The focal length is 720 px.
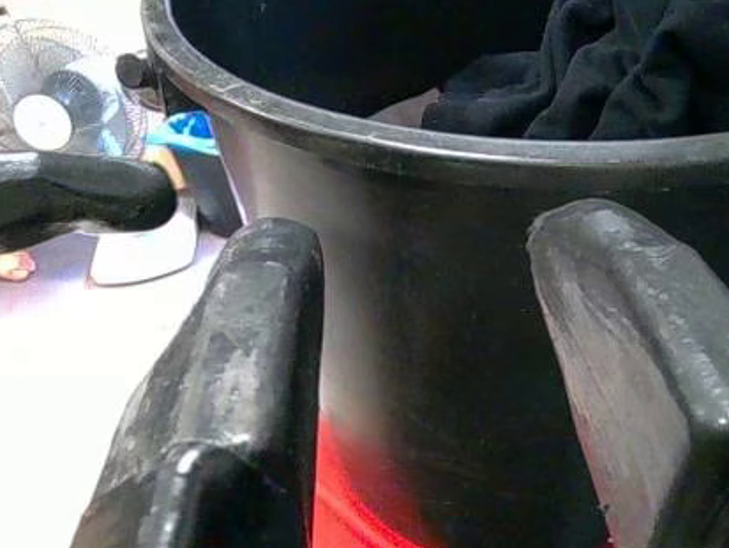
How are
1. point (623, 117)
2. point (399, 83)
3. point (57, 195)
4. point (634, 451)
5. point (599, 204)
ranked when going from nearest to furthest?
point (634, 451) → point (599, 204) → point (57, 195) → point (623, 117) → point (399, 83)

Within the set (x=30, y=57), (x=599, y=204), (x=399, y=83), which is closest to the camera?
(x=599, y=204)

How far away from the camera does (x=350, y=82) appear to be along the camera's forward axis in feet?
1.332

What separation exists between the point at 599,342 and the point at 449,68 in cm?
36.1

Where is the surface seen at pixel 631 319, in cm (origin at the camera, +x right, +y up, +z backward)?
(2.5, -0.4, -6.7)

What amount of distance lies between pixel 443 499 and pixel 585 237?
0.232m

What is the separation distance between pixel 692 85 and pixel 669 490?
22.8 cm

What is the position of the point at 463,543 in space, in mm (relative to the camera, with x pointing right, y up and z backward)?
(44, -120, -315)

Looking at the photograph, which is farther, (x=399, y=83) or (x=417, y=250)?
(x=399, y=83)

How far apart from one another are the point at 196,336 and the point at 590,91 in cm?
25.0

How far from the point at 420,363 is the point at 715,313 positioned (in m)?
0.168

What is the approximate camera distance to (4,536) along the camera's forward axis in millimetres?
942

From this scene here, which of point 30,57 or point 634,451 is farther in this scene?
point 30,57

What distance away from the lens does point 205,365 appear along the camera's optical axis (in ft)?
0.204

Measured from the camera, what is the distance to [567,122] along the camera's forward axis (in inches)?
11.11

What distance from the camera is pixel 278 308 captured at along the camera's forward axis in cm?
6.8

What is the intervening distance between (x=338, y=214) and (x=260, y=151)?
3.0 centimetres

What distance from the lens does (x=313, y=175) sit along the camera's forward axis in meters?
0.192

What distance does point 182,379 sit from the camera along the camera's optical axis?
62mm

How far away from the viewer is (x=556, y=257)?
0.092 meters

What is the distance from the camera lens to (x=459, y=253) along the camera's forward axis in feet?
0.610

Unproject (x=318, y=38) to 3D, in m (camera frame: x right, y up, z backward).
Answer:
(-0.025, 0.127, -0.387)

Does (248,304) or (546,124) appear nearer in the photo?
(248,304)
